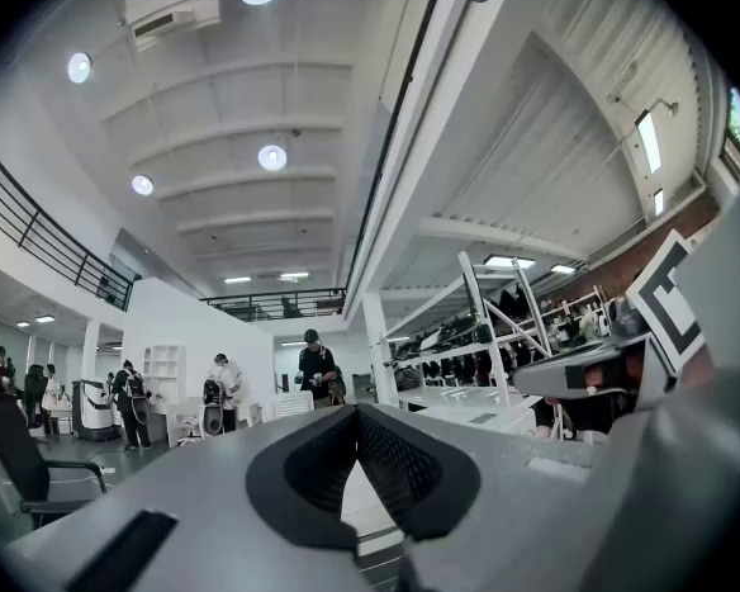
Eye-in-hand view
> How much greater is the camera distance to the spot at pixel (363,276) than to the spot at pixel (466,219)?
Around 85 centimetres, I think.
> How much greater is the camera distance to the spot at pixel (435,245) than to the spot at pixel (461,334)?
Around 121 centimetres, I think.
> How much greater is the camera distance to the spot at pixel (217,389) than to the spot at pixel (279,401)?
Around 74 centimetres, I think.
